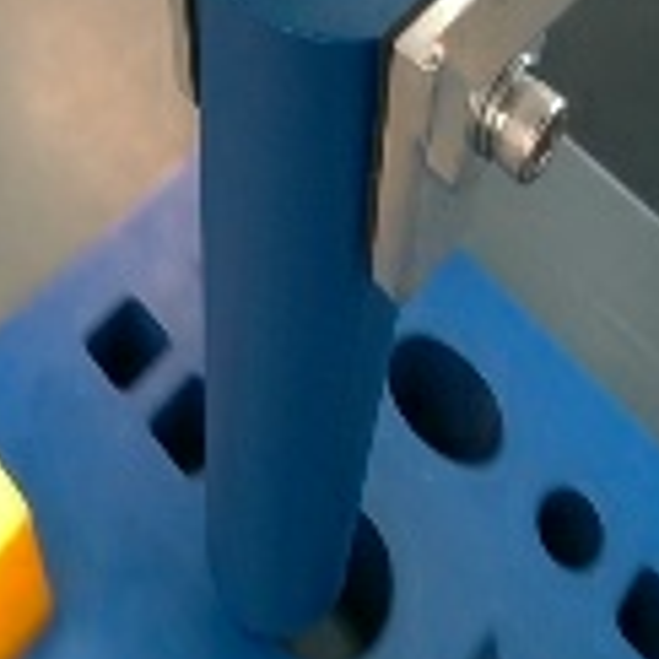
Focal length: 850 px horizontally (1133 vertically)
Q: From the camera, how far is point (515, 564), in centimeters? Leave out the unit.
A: 27.0
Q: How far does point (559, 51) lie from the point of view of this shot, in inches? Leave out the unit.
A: 16.5
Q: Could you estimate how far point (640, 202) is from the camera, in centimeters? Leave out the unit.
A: 41.7
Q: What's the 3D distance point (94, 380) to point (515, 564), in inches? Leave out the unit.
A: 5.6
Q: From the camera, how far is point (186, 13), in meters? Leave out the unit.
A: 0.140
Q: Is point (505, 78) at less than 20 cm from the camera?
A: Yep.
